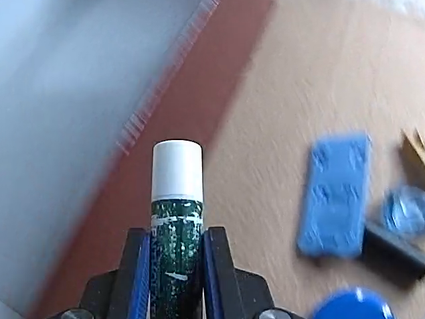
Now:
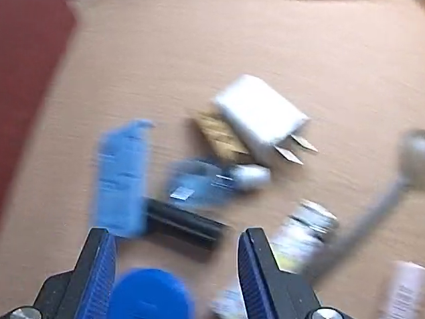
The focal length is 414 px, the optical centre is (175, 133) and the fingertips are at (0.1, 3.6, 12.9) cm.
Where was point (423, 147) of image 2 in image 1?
out of view
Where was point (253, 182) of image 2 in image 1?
out of view
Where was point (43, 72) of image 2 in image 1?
[244, 52]
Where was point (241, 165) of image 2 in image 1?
out of view
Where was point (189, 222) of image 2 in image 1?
[405, 251]
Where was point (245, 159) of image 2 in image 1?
out of view
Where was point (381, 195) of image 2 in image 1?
out of view
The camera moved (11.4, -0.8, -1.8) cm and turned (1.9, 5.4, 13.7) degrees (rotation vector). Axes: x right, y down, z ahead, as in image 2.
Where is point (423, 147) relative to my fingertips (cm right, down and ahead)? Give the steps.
In image 1: out of view, so can't triangulate
Depth ≈ 23.3 cm
Right of the camera ≈ 16.1 cm
Down from the camera ≈ 0.9 cm
From the fingertips = (right, down, depth) - fingertips = (16.1, 0.9, 23.3) - (0.1, 3.6, 12.9) = (16.0, -2.7, 10.4) cm
Between the fingers? no
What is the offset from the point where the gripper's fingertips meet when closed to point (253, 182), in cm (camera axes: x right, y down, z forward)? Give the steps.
In image 1: out of view, so can't triangulate
Depth ≈ 23.7 cm
Right of the camera = (x - centre x) × depth / focal length = (253 - 175) × 23.7 / 414 = 4.5 cm
Down from the camera = (y - centre y) × depth / focal length = (182 - 133) × 23.7 / 414 = 2.8 cm
From the fingertips = (right, down, depth) - fingertips = (4.5, 2.8, 23.7) - (0.1, 3.6, 12.9) = (4.4, -0.8, 10.8) cm
Between the fingers? no
